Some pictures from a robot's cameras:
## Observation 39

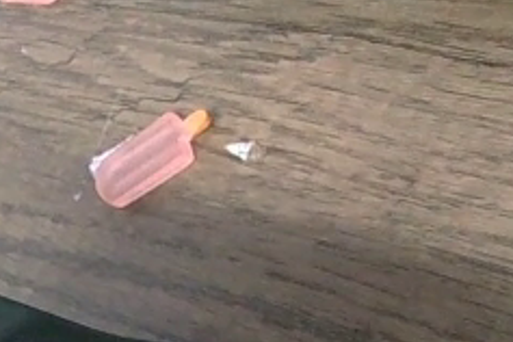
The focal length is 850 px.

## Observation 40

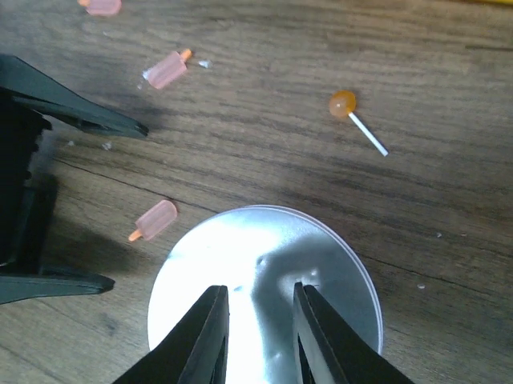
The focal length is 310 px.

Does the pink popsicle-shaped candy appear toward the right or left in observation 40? left
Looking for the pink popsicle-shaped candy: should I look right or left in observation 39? left
